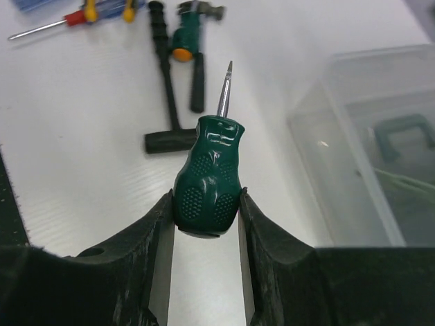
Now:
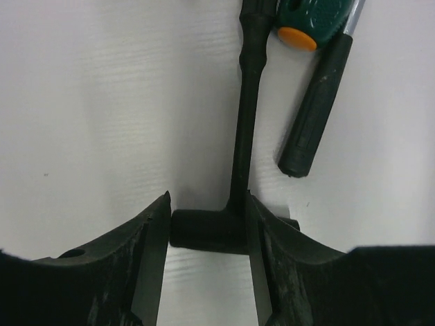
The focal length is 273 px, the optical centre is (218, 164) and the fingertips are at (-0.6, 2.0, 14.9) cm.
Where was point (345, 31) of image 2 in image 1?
[200, 51]
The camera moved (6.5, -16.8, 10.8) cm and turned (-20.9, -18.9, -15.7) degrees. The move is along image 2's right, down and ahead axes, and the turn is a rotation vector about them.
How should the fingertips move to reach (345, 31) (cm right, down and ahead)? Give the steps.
In image 1: (200, 51)
Lens distortion: small
Corrected for the turn = (200, 51) rotated by (20.9, 18.9, 15.7) degrees = (360, -93)
Parallax in y = -93 - 31 = -124 px
Pixels from centre = -93 - 164 = -257 px
Depth = (focal length * move down - pixels from centre * move ahead) / parallax = (273 * (-16.8) - (-257) * 10.8) / (-124) = (-4586.4 - (-2775.6)) / (-124) = -1810.8 / (-124) = 14.6 cm
Right of the camera = (x - centre x) * depth / focal length = (345 - 218) * 14.6 / 273 = 6.8 cm
Down from the camera = (y - centre y) * depth / focal length = (31 - 164) * 14.6 / 273 = -7.1 cm
Offset = (right, down, depth) - fingertips = (6.8, -7.1, 14.6) - (-0.6, 2.0, 14.9) = (7.4, -9.1, -0.3) cm
Between the fingers? no
